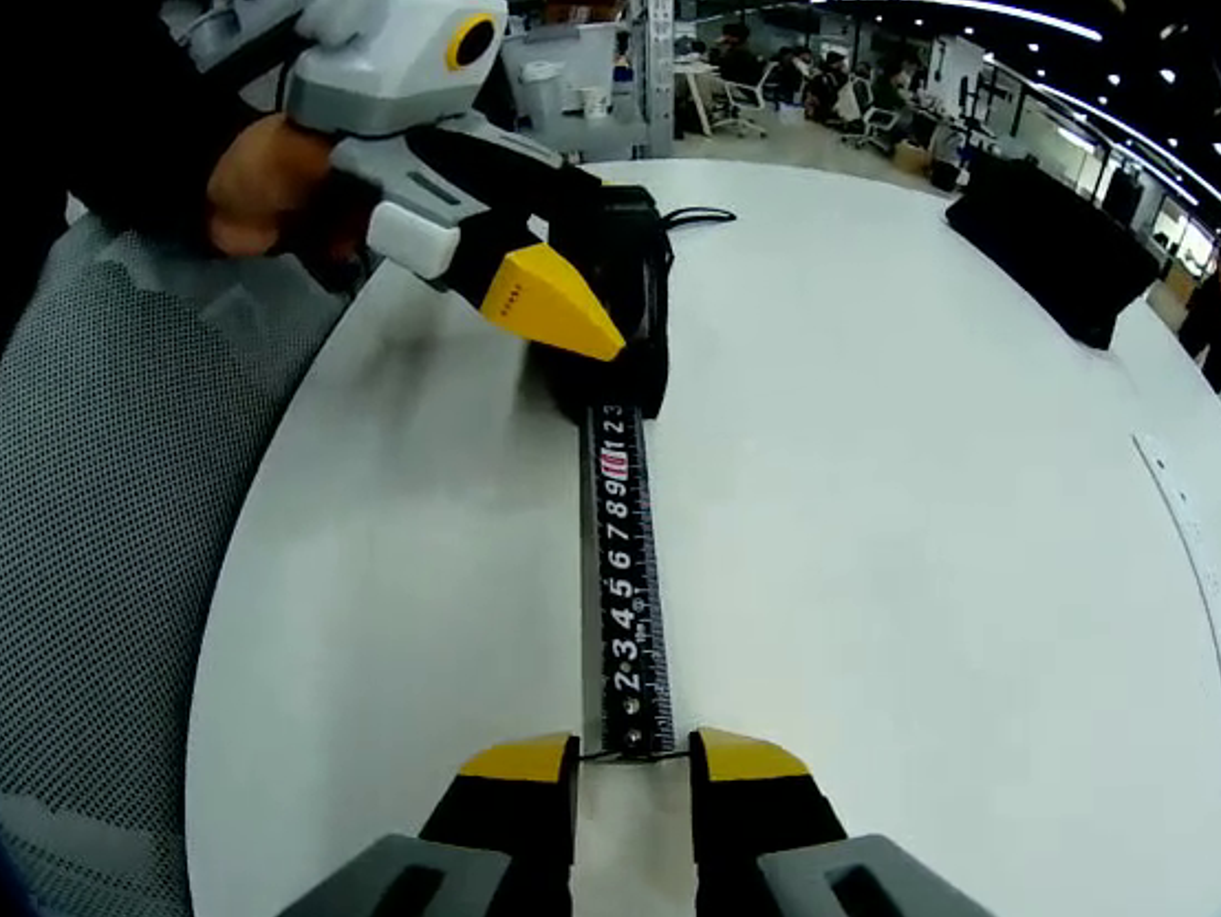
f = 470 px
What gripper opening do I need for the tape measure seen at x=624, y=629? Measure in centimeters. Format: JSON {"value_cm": 2.3}
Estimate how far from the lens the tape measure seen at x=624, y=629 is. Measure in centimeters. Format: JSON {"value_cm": 13.5}
